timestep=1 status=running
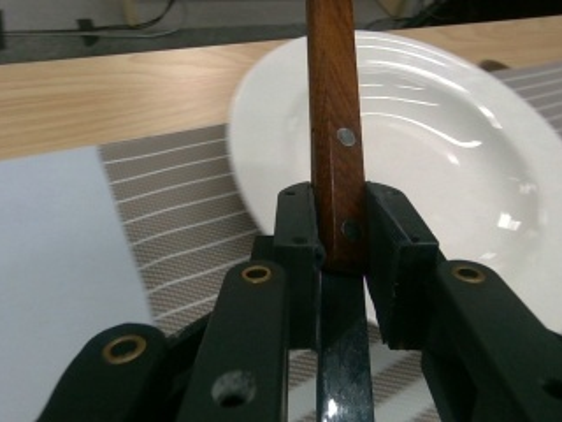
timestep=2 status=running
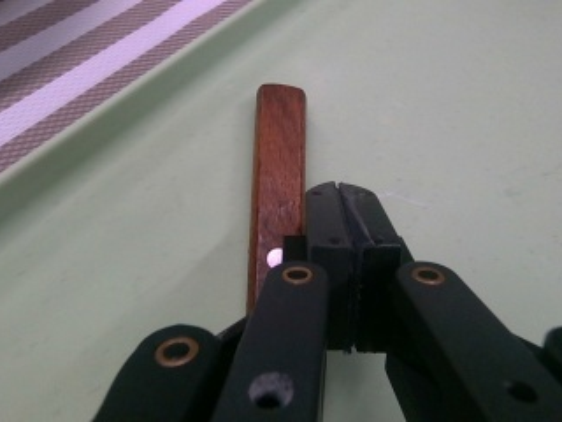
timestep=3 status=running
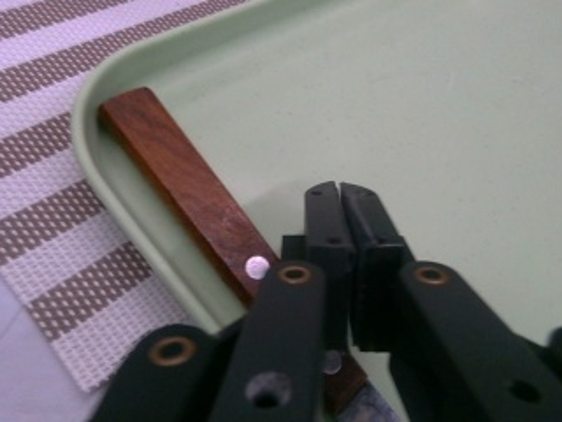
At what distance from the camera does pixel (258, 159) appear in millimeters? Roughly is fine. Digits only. 122
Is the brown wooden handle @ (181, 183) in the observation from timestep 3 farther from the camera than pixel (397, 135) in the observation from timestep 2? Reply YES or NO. NO
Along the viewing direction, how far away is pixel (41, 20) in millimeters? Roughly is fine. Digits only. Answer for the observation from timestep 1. 1254
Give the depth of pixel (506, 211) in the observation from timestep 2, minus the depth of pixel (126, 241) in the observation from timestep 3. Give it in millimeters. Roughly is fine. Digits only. 24
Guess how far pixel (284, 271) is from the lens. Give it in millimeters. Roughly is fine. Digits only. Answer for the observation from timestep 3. 72
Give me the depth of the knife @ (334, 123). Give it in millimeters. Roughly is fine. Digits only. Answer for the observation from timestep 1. 104
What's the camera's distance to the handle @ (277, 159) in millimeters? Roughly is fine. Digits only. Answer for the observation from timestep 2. 105
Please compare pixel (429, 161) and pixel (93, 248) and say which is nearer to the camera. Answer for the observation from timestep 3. pixel (93, 248)
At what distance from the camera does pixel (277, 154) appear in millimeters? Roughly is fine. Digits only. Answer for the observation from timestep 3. 124
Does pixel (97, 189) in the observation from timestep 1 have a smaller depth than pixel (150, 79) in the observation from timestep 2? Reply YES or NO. NO
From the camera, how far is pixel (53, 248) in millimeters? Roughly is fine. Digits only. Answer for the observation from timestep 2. 102
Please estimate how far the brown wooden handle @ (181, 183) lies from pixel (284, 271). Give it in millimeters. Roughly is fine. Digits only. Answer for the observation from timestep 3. 42
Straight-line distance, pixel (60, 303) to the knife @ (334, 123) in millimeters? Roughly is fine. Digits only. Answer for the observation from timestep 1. 139
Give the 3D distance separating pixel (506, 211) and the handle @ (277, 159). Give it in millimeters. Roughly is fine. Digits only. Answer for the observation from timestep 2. 83
